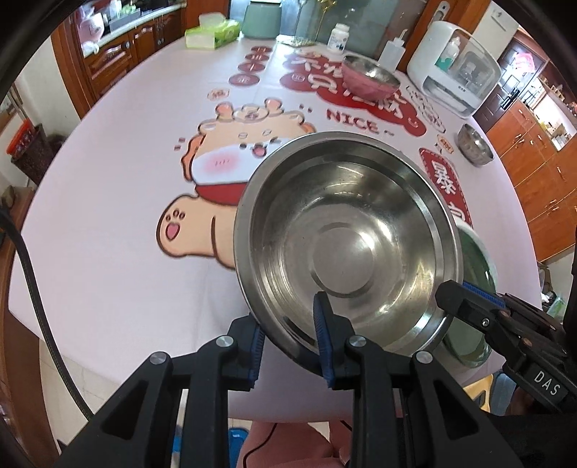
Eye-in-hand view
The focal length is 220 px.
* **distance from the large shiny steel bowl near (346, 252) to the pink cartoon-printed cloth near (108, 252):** 229 millimeters.
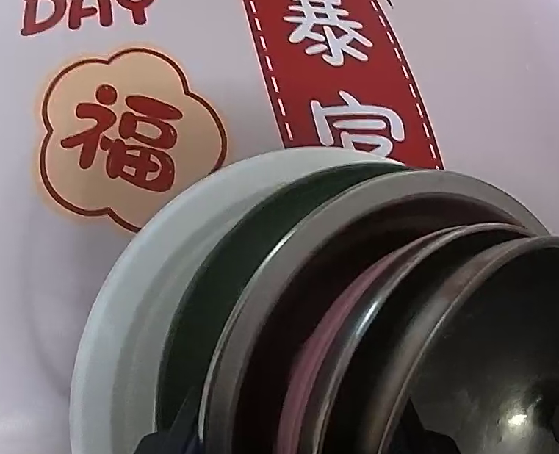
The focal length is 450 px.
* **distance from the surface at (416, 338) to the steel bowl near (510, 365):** 63 millimeters.
